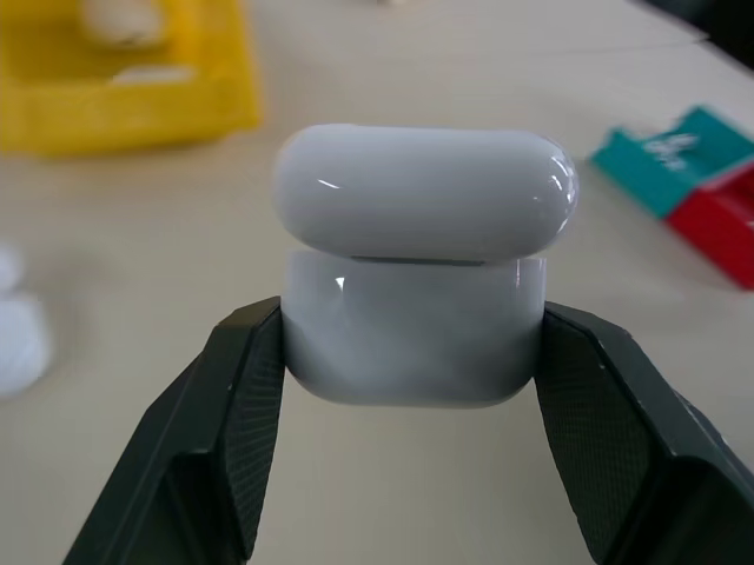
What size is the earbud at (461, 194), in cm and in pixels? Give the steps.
Real size ~ 4.9 cm
Endpoints: (274, 188), (577, 199)
Size in the image = sqrt((577 - 274)**2 + (199 - 188)**2) = 303 px
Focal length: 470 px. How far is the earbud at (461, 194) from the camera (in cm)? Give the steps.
Depth = focal length * real size / size in the image = 470 * 4.9 / 303 = 7.6 cm
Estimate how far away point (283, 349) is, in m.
0.092
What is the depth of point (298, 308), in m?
0.087
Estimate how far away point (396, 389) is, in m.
0.085
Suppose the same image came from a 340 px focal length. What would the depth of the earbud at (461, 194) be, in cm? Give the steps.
Depth = focal length * real size / size in the image = 340 * 4.9 / 303 = 5.5 cm
